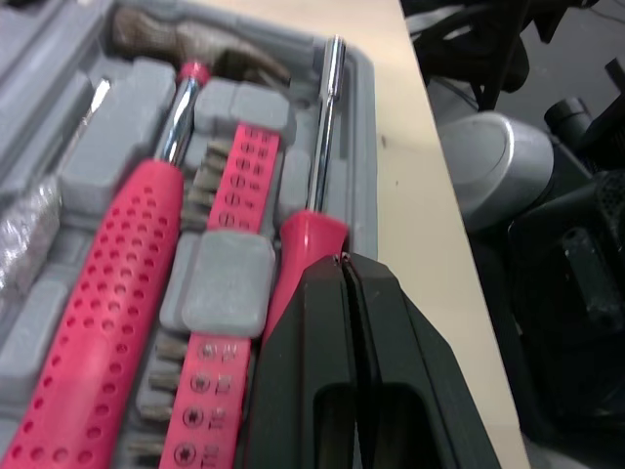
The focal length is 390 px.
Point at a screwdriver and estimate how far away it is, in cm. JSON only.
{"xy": [68, 430], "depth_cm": 8.4}
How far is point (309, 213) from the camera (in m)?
0.120
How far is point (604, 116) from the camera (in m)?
0.389
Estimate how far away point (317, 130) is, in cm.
15.0
